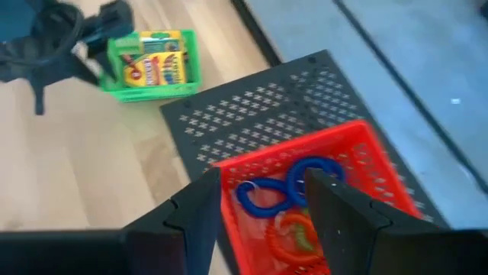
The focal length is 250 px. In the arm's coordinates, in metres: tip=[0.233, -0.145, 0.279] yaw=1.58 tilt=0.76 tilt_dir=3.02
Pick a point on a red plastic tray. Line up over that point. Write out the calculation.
Red plastic tray: at (366, 153)
Where the gripper would land: (235, 211)
Error right in the picture ~ 0.120 m
Error up in the picture ~ 0.051 m
Picture right, in the arm's axes = (cos(yaw), sin(yaw)) = (cos(1.58), sin(1.58)) = (-0.009, 1.000)
Picture up, in the arm's axes = (-sin(yaw), cos(yaw)) = (-1.000, -0.009)
Move = error right * picture right + error up * picture up = 0.120 * (-0.009, 1.000) + 0.051 * (-1.000, -0.009) = (-0.052, 0.120) m
Target = tip + move = (0.233, -0.145) + (-0.052, 0.120) = (0.181, -0.025) m
Distance to move = sqrt((-0.052)**2 + 0.120**2) = 0.131 m
Lined up before the move (within 0.02 m)? 0.131 >= 0.02, so no
